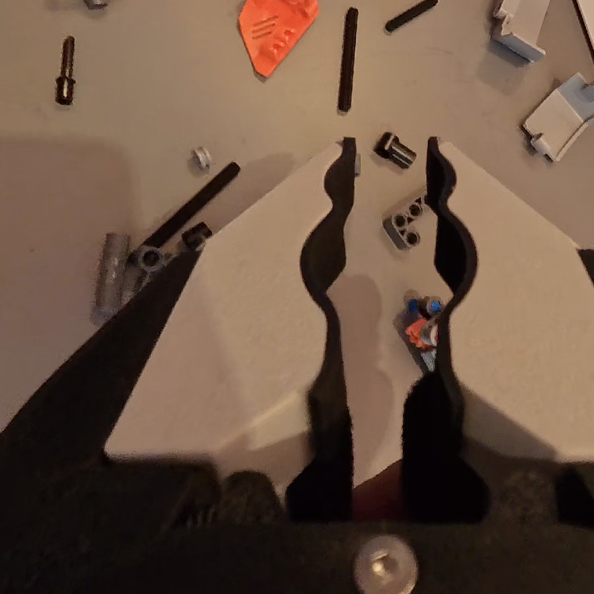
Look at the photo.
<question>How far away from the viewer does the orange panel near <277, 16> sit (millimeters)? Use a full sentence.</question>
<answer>The orange panel near <277, 16> is at a depth of 201mm.</answer>
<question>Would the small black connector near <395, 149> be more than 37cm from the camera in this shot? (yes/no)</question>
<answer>no</answer>
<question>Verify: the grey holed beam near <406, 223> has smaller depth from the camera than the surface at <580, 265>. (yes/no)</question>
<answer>no</answer>
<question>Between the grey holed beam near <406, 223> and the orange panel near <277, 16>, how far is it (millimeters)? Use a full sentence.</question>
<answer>From the orange panel near <277, 16> to the grey holed beam near <406, 223> it is 96mm.</answer>
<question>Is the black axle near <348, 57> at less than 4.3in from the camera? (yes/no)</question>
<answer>no</answer>
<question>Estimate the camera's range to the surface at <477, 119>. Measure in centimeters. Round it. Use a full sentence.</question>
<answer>The surface at <477, 119> lies at roughly 22cm from the camera.</answer>
